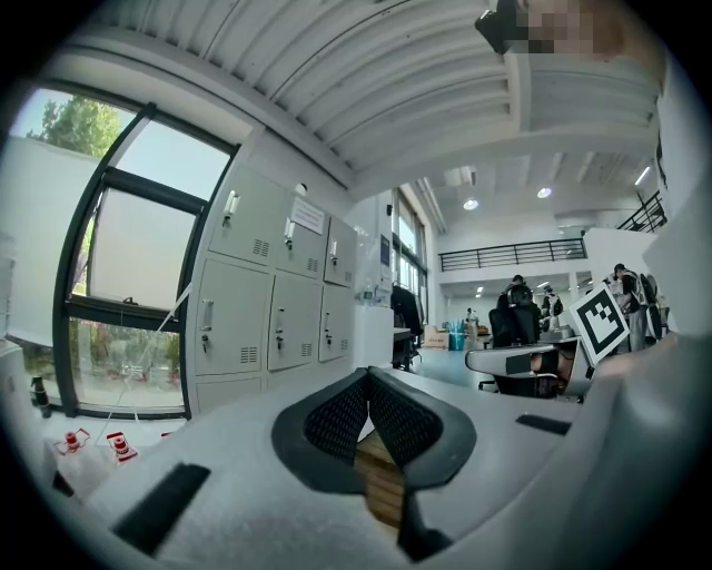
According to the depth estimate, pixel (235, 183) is 561 millimeters from the camera.
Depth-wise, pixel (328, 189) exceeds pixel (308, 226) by 777 millimeters.
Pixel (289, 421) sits 54 millimeters from the camera.
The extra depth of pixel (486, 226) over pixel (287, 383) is 4304 millimeters.
